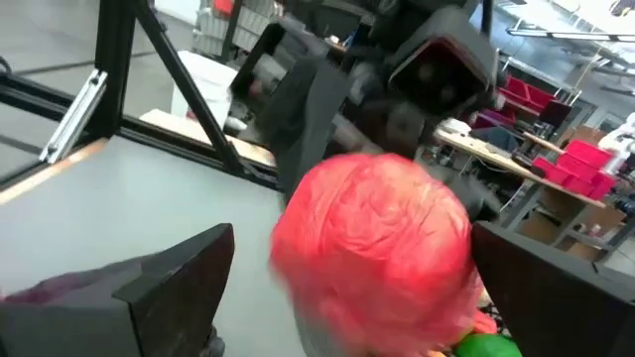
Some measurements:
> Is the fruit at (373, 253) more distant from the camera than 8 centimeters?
Yes
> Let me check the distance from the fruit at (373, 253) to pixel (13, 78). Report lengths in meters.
About 0.65 meters
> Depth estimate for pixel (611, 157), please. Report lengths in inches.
About 91 inches
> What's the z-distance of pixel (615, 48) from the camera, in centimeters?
About 388 centimeters
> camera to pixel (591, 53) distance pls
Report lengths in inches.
About 156 inches
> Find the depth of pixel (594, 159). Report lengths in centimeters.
About 234 centimeters
